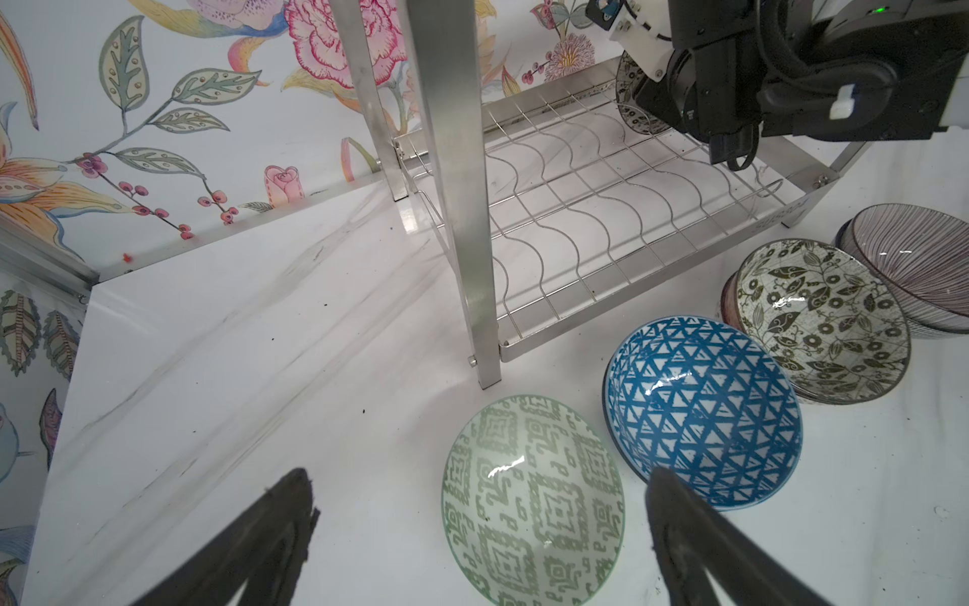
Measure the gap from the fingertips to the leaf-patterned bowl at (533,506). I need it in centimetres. Approx. 20.2 cm
